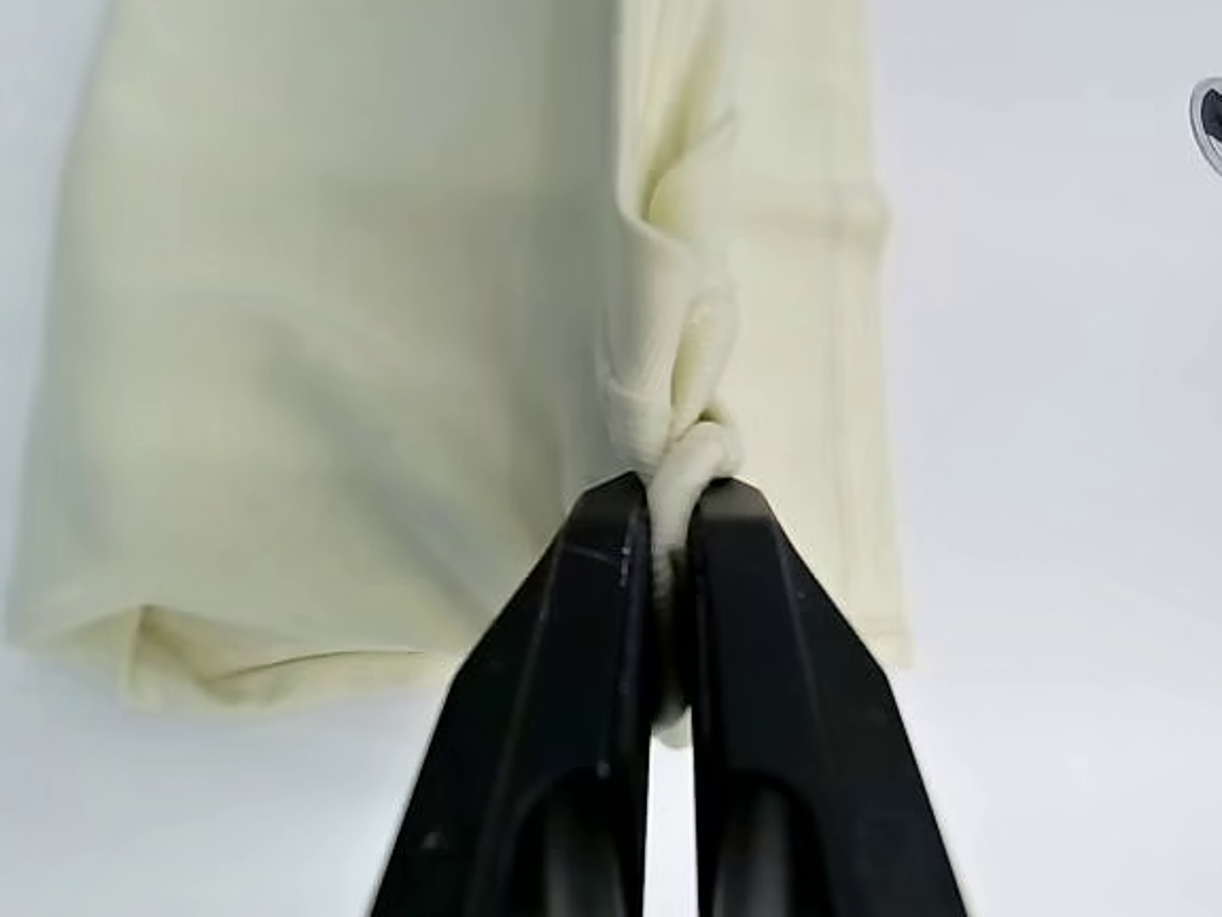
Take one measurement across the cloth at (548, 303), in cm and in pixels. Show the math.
True span ≈ 23.4 cm
Edges: (51, 303), (877, 303)
Span in pixels = 877 − 51 = 826 px
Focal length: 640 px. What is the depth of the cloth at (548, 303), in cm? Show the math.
Distance = focal length × true span ÷ span in pixels = 640 × 23.4 ÷ 826 = 18.1 cm
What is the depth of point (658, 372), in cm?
8.5
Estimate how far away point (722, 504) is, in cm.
7.7
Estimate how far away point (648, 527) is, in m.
0.08
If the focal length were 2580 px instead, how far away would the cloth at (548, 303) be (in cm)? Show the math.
Distance = focal length × true span ÷ span in pixels = 2580 × 23.4 ÷ 826 = 73.1 cm
